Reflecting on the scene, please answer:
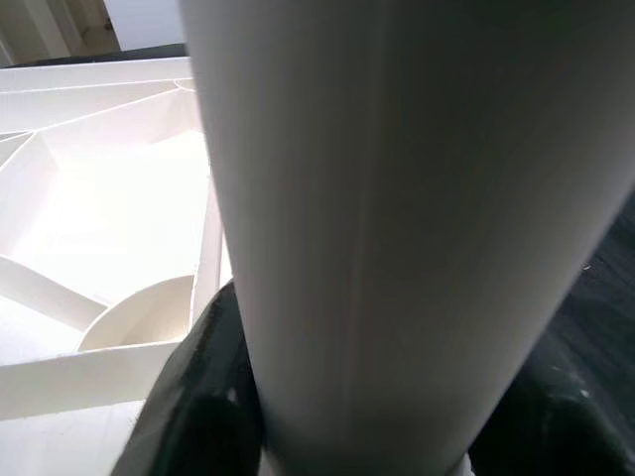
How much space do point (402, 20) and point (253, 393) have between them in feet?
0.172

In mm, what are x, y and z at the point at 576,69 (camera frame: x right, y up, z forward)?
(23, 15, 36)

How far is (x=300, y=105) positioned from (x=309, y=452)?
0.167 ft

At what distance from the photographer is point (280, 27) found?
1.45 inches

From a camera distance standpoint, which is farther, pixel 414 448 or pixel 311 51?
pixel 414 448

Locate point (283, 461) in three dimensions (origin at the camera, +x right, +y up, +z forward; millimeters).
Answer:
(-5, -38, 66)

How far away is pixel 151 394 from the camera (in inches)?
2.36

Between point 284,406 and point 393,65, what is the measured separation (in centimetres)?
4.7

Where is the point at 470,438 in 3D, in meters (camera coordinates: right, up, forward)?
(0.023, -0.031, 0.060)

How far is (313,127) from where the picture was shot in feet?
0.131

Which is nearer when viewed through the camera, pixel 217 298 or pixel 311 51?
pixel 311 51

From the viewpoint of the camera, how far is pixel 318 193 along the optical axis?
0.043 meters

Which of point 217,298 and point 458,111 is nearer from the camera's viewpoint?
point 458,111

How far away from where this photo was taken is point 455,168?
3.9 cm

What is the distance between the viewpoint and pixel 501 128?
0.123 ft

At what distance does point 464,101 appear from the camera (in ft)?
0.118

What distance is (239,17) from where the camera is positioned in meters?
0.038

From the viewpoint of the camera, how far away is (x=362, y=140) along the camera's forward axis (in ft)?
0.128

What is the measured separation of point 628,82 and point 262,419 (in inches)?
2.48
